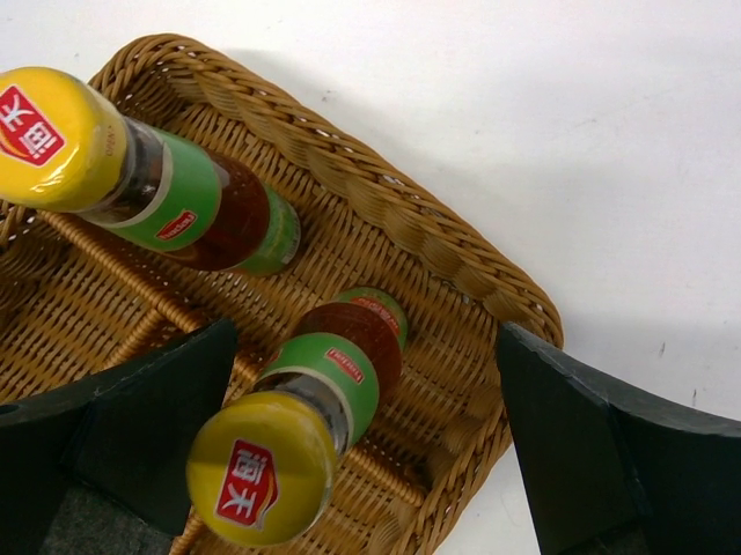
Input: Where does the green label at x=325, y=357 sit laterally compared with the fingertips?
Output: Left by 1.1 centimeters.
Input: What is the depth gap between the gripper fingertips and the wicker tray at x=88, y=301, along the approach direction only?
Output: About 8.9 centimeters.
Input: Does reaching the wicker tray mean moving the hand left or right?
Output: Left.
